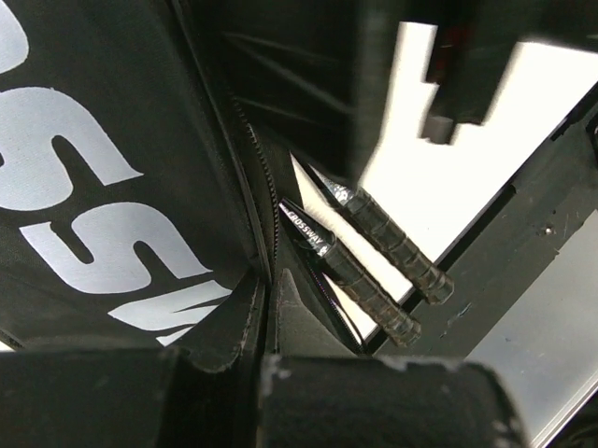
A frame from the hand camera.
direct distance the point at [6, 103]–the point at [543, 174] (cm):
43
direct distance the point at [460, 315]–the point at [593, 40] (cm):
38
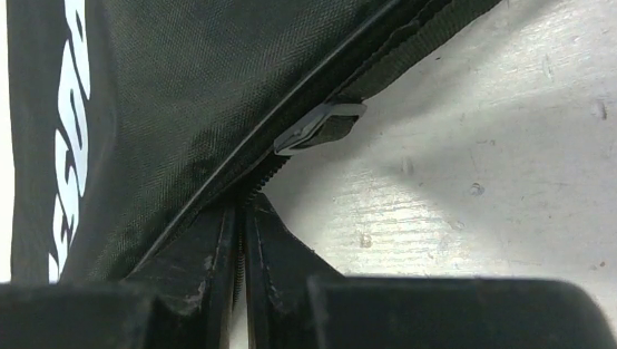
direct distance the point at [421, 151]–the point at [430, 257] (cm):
4
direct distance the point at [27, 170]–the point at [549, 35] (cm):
25
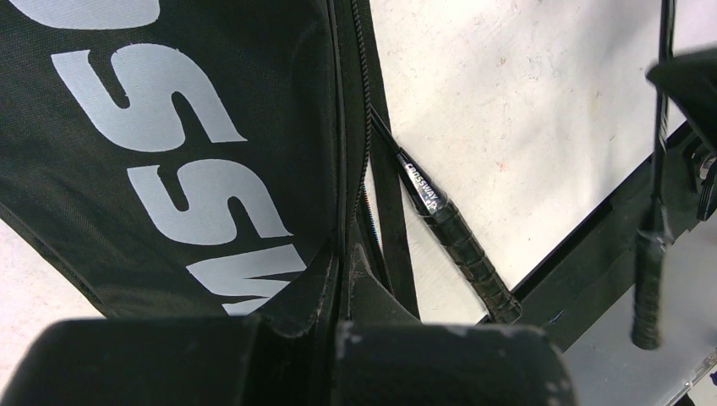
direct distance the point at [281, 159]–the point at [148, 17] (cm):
9
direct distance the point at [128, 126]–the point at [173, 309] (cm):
11
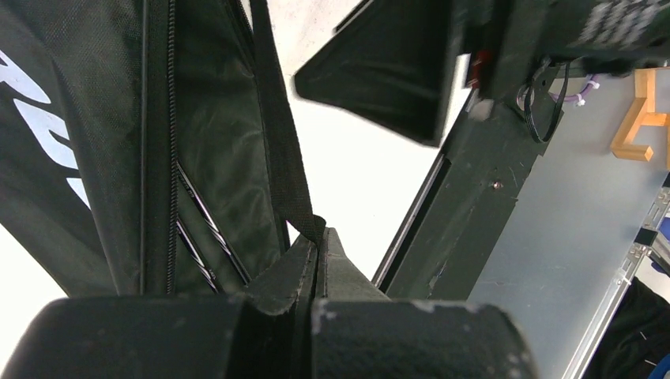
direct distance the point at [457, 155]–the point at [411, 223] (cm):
9
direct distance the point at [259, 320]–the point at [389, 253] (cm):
34
